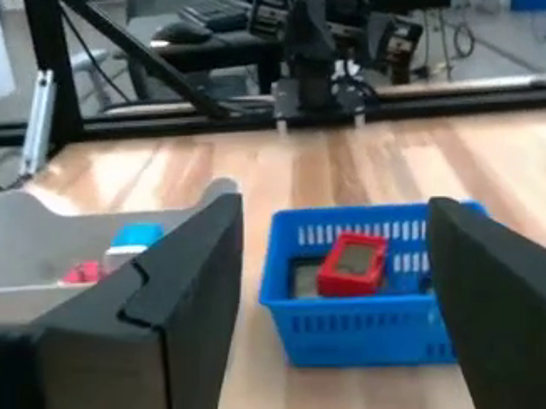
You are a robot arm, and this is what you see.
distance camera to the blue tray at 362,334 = 31.4cm
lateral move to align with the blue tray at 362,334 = right 3.4cm
